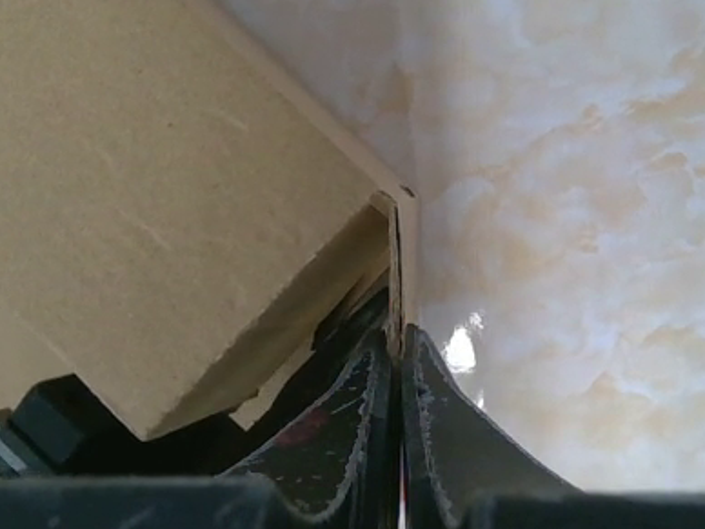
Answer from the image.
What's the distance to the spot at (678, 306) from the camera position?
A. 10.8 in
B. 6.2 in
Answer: A
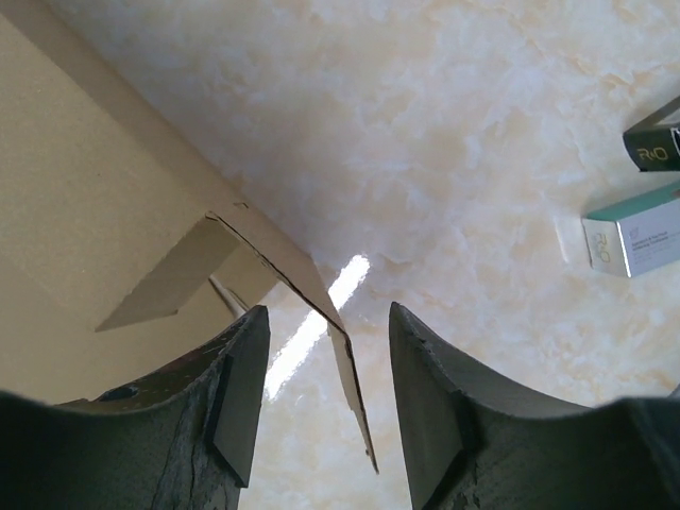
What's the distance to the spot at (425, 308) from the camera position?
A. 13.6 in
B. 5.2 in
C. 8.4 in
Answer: A
